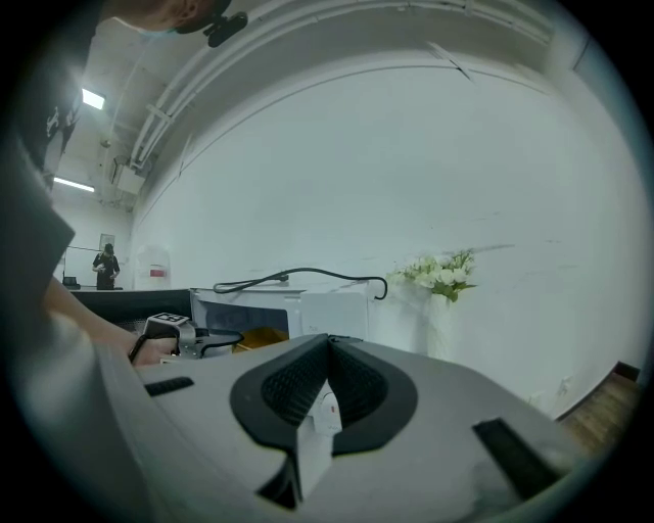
| the surface at 252,161 / the surface at 202,199 distance | 52 centimeters. |
| distance from camera to the surface at 219,235 | 78 centimeters. |
| distance from camera to the surface at 265,184 | 69 centimeters. |
| range to the surface at 202,199 | 91 centimeters. |
